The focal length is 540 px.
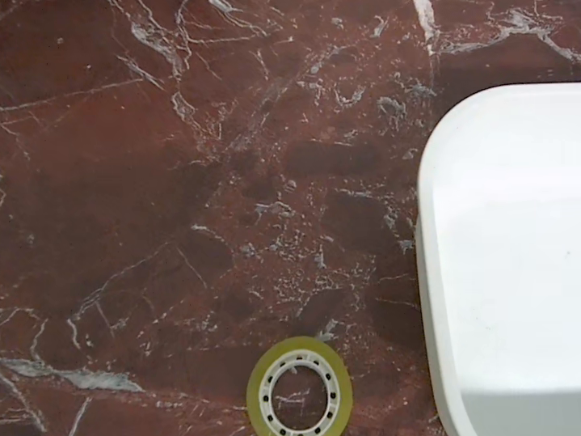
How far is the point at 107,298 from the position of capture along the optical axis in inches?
10.66

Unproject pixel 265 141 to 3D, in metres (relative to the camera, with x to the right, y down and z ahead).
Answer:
(-0.013, -0.039, 0.299)

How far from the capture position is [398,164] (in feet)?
0.964

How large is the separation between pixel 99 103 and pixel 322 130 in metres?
0.124

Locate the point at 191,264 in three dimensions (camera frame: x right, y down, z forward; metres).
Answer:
(-0.048, 0.021, 0.276)

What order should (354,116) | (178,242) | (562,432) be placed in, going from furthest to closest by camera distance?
1. (354,116)
2. (178,242)
3. (562,432)

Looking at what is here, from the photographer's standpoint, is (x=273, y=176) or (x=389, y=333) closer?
(x=389, y=333)

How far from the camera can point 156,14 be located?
0.330 m

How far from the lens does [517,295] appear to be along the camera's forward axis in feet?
0.864

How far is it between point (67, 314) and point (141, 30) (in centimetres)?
15.8

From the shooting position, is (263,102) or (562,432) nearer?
(562,432)

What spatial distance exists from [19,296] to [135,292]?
5.4 cm

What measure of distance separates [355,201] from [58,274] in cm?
15.2

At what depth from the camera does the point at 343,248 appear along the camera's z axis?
0.911 ft

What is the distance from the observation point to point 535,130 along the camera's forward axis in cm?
25.2

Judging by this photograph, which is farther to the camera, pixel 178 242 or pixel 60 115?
pixel 60 115

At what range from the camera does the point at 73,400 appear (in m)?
0.255

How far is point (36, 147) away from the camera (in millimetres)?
299

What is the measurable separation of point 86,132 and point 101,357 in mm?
114

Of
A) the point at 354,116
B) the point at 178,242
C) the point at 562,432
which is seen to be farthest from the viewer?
the point at 354,116

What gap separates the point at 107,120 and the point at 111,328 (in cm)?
10.8

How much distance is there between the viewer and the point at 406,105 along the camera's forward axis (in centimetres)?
30.7

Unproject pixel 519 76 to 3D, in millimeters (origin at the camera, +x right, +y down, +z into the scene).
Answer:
(137, -79, 314)
